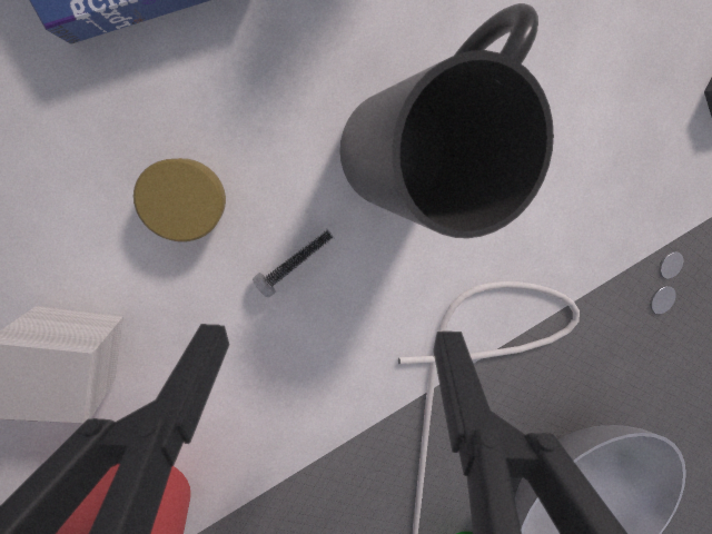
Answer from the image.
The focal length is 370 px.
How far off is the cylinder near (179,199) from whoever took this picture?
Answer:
0.185 m
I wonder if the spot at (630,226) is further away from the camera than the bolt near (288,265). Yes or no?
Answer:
yes
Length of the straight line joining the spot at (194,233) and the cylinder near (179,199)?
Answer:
0.018 m
